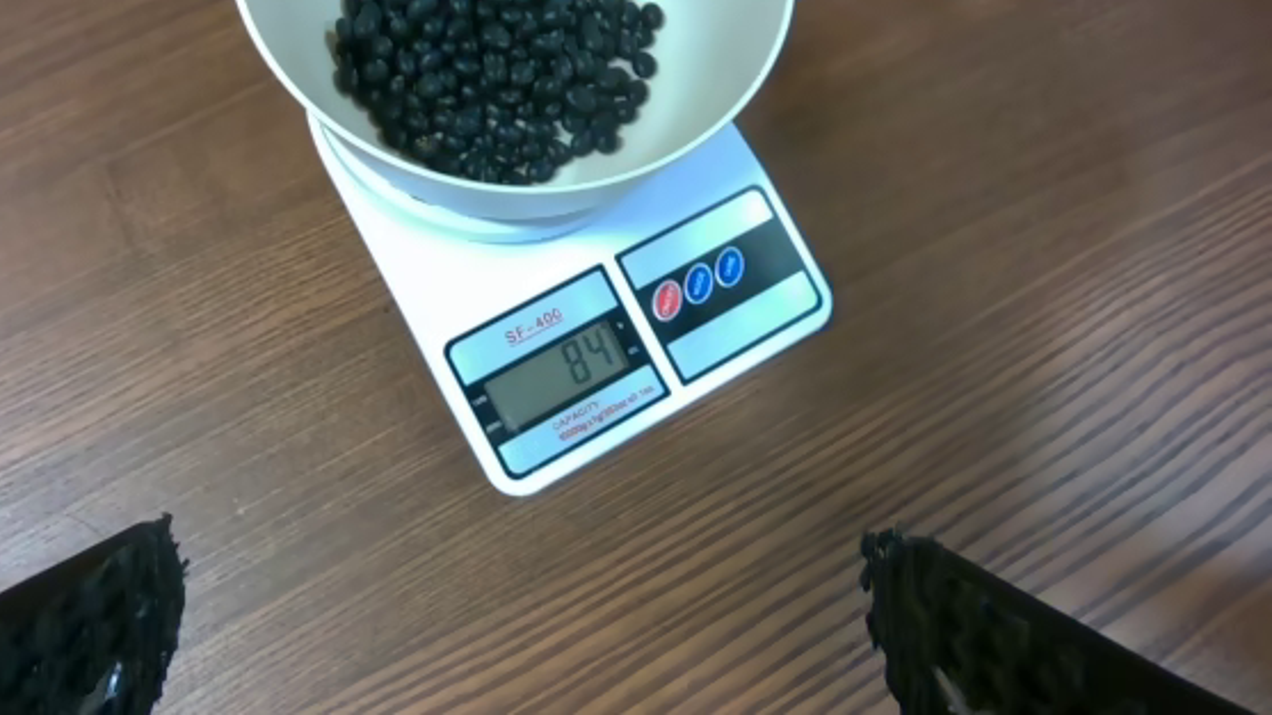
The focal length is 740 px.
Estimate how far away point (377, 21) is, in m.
0.266
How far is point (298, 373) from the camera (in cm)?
28.1
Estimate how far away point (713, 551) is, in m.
0.280
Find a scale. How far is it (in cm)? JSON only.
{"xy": [590, 316], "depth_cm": 27.6}
